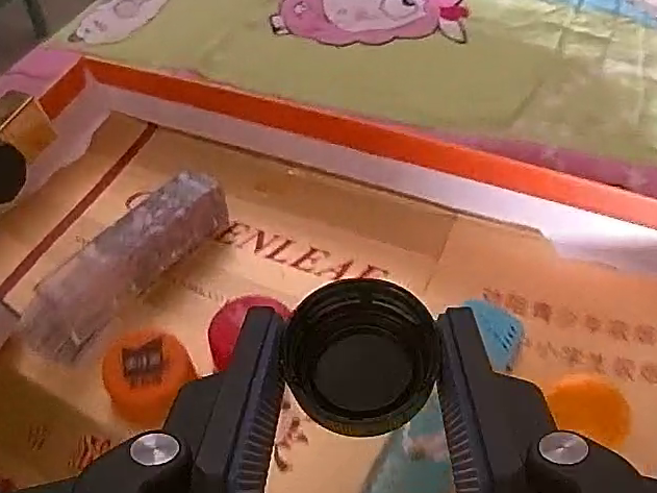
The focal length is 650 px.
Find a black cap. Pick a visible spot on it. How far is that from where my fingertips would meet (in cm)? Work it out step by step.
Where the fingertips would meet: pixel (370, 337), depth ≈ 12.9 cm
Black cap: pixel (362, 359), depth ≈ 12.4 cm
Forward = object depth - fingertip depth = 12.4 - 12.9 = -0.5 cm
Right of the fingertips ≈ -0.2 cm
Down from the fingertips ≈ 0.3 cm
Distance = √(forward² + right² + down²) = √((-0.5)² + (-0.2)² + 0.3²) = 0.6 cm
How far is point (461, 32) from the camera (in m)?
0.347
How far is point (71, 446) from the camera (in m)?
0.180
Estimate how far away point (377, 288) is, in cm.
12.5
